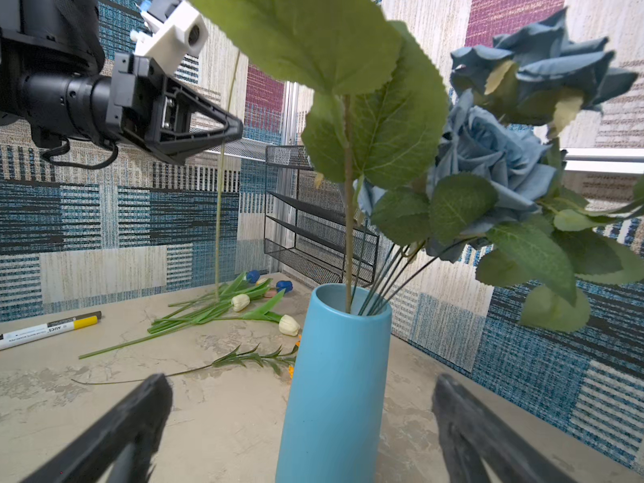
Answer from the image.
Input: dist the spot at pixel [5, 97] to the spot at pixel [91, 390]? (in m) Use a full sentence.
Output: distance from the spot at pixel [5, 97] to the spot at pixel [91, 390] is roughly 0.357 m
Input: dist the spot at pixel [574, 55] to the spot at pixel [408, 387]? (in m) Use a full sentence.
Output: distance from the spot at pixel [574, 55] to the spot at pixel [408, 387] is roughly 0.465 m
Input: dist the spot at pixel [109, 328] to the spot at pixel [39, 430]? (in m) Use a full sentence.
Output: distance from the spot at pixel [109, 328] to the spot at pixel [39, 430] is roughly 0.218 m
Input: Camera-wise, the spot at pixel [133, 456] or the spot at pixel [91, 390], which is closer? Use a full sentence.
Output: Comparing the spot at pixel [133, 456] and the spot at pixel [91, 390], the smaller distance from the camera belongs to the spot at pixel [133, 456].
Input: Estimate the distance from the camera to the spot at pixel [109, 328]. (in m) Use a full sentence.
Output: The spot at pixel [109, 328] lies at roughly 0.500 m from the camera.
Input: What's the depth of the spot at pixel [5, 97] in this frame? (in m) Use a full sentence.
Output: The range from the camera to the spot at pixel [5, 97] is 0.219 m.
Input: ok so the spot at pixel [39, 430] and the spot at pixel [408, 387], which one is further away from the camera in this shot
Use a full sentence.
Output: Comparing the spot at pixel [408, 387] and the spot at pixel [39, 430], the more distant object is the spot at pixel [408, 387].
